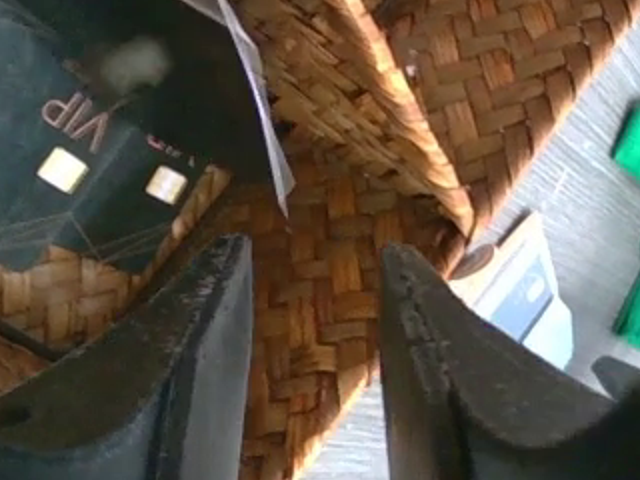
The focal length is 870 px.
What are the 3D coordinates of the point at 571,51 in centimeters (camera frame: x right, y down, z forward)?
(6.8, -5.1, 22.9)

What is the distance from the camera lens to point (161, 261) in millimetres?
253

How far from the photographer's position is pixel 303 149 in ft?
0.821

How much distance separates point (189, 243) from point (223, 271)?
12.4 centimetres

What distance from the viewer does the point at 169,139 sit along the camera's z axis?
0.768ft

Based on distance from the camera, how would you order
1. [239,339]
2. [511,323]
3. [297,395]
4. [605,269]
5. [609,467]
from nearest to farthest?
[609,467] → [239,339] → [297,395] → [511,323] → [605,269]

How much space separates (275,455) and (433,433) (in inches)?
5.07

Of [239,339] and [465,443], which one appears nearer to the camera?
[465,443]

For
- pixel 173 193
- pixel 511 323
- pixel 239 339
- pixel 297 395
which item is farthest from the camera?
pixel 511 323

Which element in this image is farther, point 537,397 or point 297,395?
point 297,395

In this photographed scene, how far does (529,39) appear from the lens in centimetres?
23.6

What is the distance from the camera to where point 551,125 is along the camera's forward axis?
0.222 meters

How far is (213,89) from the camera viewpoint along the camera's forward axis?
21.7 centimetres

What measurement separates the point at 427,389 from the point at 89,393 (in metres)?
0.033

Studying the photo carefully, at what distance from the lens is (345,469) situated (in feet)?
1.295

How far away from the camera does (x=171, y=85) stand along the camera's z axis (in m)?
0.219

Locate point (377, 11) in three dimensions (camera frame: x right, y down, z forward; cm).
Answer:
(1.8, -7.2, 26.5)

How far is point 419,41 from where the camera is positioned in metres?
0.253

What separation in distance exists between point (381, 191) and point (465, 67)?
44 millimetres

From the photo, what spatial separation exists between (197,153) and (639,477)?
0.211m

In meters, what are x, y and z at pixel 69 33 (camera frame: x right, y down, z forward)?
(-0.059, -0.049, 0.200)

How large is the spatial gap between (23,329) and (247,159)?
74mm

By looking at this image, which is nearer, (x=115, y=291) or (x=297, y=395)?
(x=297, y=395)
